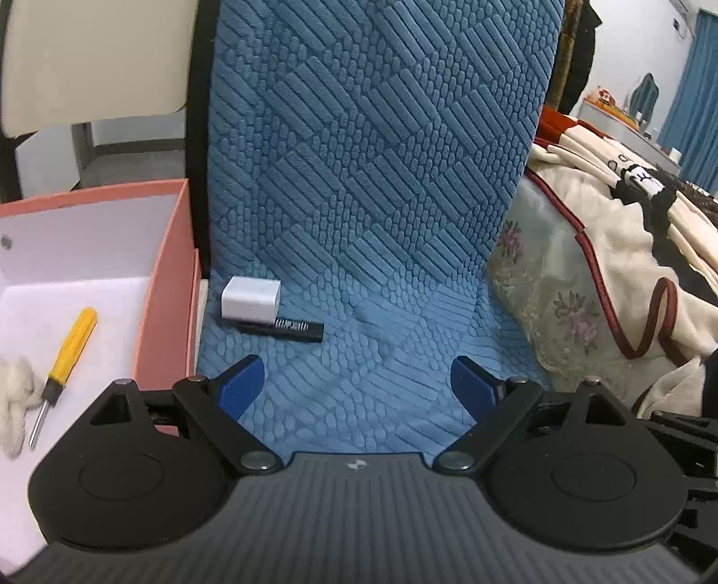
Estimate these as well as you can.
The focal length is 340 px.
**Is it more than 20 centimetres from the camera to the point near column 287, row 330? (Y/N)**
Y

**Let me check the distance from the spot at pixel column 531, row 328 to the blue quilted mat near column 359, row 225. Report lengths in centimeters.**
~23.3 centimetres

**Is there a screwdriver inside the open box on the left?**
Yes, there is.

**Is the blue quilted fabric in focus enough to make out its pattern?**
Yes, its pattern is clear.

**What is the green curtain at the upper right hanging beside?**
The curtain is blue, not green; it hangs beside a white wall.

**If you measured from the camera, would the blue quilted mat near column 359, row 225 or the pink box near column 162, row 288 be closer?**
The pink box

